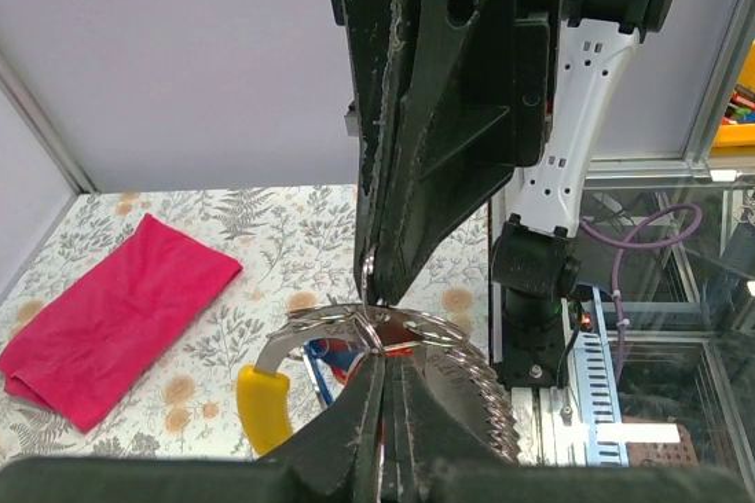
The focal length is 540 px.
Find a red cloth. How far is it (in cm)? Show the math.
Pixel: (87, 347)
Endpoints: (36, 402), (188, 238)
Size in the image = √((188 - 36)² + (402 - 238)²) = 224 px
Actual size ≈ 29.5 cm
Distance from the camera = focal length × actual size / size in the image = 540 × 29.5 / 224 = 71.1 cm
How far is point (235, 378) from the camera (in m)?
0.64
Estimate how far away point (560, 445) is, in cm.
54.0
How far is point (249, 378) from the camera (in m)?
0.18
